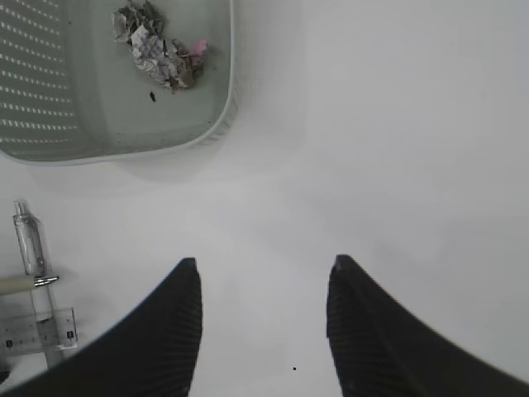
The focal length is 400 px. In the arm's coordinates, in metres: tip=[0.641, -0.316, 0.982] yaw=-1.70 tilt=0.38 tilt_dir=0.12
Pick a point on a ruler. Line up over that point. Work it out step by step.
Ruler: pixel (34, 334)
Spot straight below the gripper: (282, 201)
Error right in the picture ~ -0.192 m
Error up in the picture ~ -0.103 m
Picture right, in the arm's axes = (cos(yaw), sin(yaw)) = (cos(-1.70), sin(-1.70)) = (-0.129, -0.992)
Picture up, in the arm's axes = (-sin(yaw), cos(yaw)) = (0.992, -0.129)
Move = error right * picture right + error up * picture up = -0.192 * (-0.129, -0.992) + (-0.103) * (0.992, -0.129) = (-0.077, 0.204) m
Target = tip + move = (0.641, -0.316) + (-0.077, 0.204) = (0.564, -0.112) m
Distance to move = sqrt((-0.077)**2 + 0.204**2) = 0.218 m
Lined up to begin with (within 0.02 m)? 0.218 >= 0.02, so no
